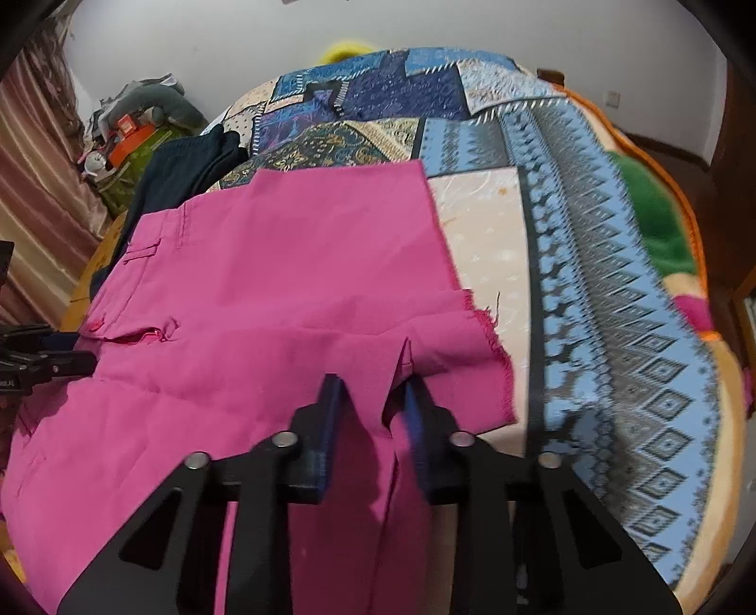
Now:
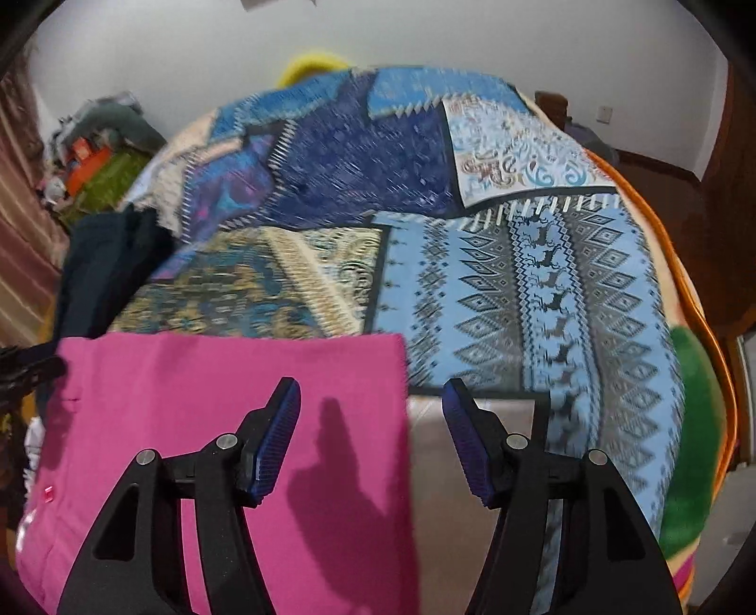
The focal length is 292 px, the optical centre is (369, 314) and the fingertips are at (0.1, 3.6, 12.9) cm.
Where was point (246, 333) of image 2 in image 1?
[337, 160]
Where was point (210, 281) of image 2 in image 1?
[309, 141]
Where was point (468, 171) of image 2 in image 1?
[472, 97]
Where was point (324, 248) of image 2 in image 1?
[386, 124]
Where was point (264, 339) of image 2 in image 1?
[350, 161]
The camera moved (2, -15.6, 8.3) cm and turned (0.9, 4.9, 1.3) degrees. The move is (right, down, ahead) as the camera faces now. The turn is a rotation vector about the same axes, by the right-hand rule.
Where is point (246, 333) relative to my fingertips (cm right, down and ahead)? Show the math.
Same point in image 1: (337, 160)
Lens distortion: too large to triangulate
Depth by eye: about 17.0 cm
Right of the camera: about -7.6 cm
Down from the camera: about 1.2 cm
Offset = (right, down, depth) - fingertips = (-7.6, 1.2, 17.0) - (0.1, 3.6, 12.9) = (-7.7, -2.4, 4.1) cm
Between the fingers? no
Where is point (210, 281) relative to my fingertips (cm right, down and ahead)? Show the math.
Same point in image 1: (309, 141)
Lens distortion: too large to triangulate
Depth by eye: about 18.4 cm
Right of the camera: about -11.3 cm
Down from the camera: about -2.3 cm
Offset = (right, down, depth) - fingertips = (-11.3, -2.3, 18.4) - (0.1, 3.6, 12.9) = (-11.4, -5.9, 5.5) cm
Between the fingers? no
